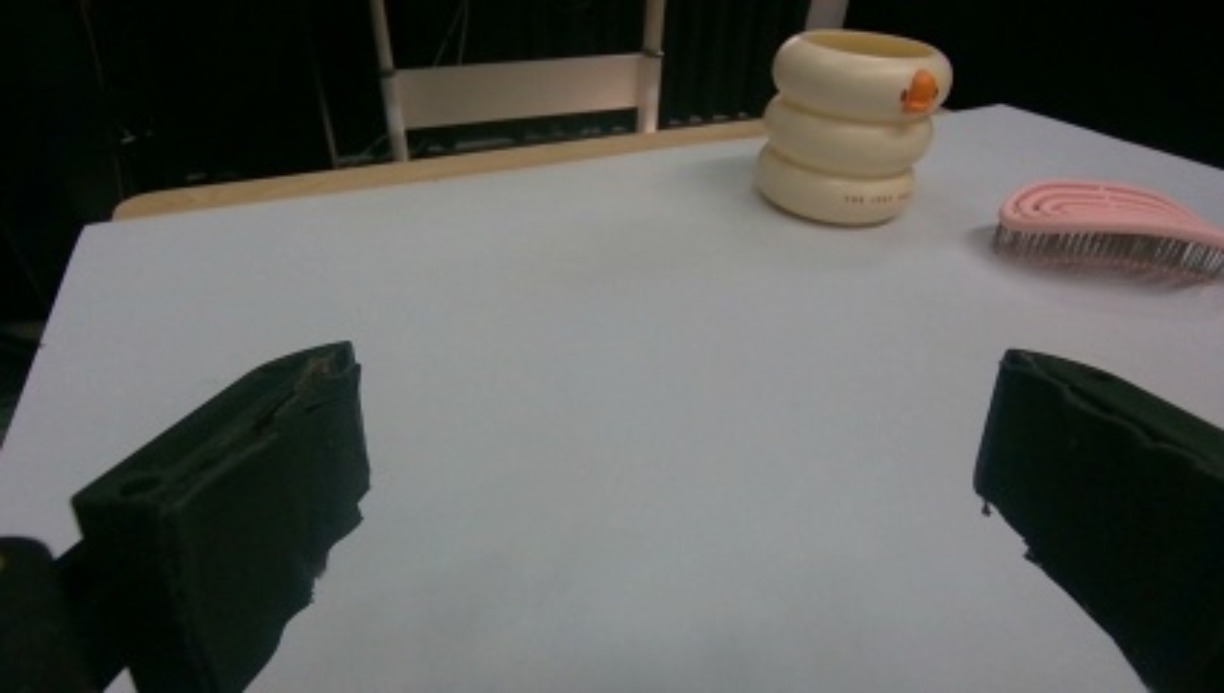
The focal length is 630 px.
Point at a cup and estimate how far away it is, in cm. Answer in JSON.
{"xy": [861, 79], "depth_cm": 34.3}
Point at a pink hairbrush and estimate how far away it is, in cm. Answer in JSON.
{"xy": [1072, 223], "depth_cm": 34.9}
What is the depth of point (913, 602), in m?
0.19
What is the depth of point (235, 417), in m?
0.07
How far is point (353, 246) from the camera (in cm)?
34.9
